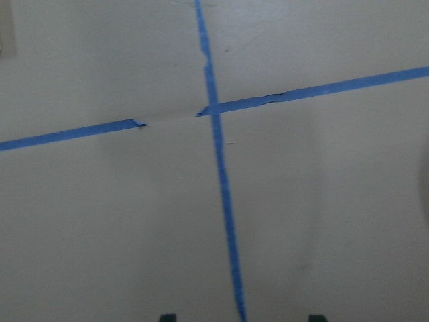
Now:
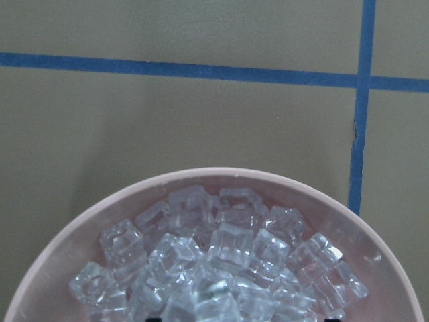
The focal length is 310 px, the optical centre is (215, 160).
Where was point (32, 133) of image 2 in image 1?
[379, 132]
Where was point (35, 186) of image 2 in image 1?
[389, 170]
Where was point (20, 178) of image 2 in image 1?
[376, 166]
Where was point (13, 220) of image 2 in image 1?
[377, 199]
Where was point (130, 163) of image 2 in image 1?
out of view
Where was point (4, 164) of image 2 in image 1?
[362, 158]
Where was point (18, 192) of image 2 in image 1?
[377, 177]
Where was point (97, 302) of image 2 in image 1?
out of view
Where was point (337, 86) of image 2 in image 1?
out of view
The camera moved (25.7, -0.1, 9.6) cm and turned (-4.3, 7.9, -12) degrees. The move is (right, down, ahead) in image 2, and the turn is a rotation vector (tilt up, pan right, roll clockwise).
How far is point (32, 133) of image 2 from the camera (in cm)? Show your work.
In image 1: (379, 132)
Lens distortion: small
Without the rotation = (379, 132) rotated by (4.3, -7.9, 12) degrees = (333, 140)
Shift in x = 333 - 32 = 301 px
Pixels from centre = 333 - 215 = 118 px
Depth = (focal length · move right - pixels from centre · move ahead) / shift = (310 · 25.7 - 118 · 9.6) / 301 = (7967 - 1132.8) / 301 = 6834.2 / 301 = 22.7 cm
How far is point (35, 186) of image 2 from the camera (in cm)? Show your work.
In image 1: (389, 170)
Lens distortion: small
Without the rotation = (389, 170) rotated by (4.3, -7.9, 12) degrees = (333, 176)
Shift in x = 333 - 35 = 298 px
Pixels from centre = 333 - 215 = 118 px
Depth = (focal length · move right - pixels from centre · move ahead) / shift = (310 · 25.7 - 118 · 9.6) / 298 = (7967 - 1132.8) / 298 = 6834.2 / 298 = 22.9 cm
